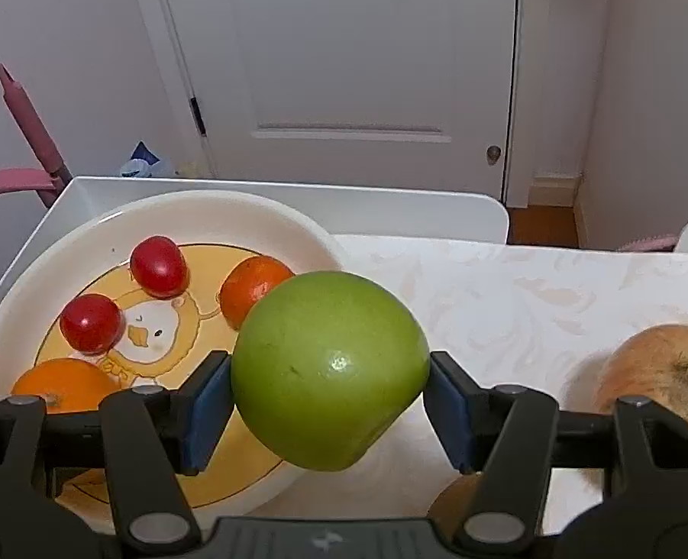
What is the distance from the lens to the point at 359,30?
111.0 centimetres

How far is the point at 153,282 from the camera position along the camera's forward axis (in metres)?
0.295

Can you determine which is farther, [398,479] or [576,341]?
[576,341]

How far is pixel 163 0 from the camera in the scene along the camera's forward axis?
3.640 feet

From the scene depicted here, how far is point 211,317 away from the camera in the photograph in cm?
29.6

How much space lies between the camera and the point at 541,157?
1.281m

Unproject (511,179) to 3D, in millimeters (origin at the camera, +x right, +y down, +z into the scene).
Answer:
(412, -238, 1337)

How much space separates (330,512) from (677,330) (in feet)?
0.530

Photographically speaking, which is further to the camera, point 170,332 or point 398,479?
point 170,332

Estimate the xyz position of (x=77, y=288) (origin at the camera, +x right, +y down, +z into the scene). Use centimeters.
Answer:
(-15.5, 0.7, 30.7)

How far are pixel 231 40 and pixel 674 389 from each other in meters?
1.204

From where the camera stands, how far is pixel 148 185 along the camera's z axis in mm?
327

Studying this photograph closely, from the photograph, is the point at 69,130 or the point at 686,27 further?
the point at 69,130

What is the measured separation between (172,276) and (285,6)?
3.202 ft

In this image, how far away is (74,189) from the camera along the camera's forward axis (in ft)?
1.088

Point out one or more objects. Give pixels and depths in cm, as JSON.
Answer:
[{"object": "green apple", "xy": [329, 366], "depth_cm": 11.7}, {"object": "brownish apple", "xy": [676, 382], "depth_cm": 18.4}, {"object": "patterned table", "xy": [531, 294], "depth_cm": 29.1}, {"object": "plate", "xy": [195, 210], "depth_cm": 31.9}]

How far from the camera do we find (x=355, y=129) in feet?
4.310

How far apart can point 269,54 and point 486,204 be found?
40.63 inches
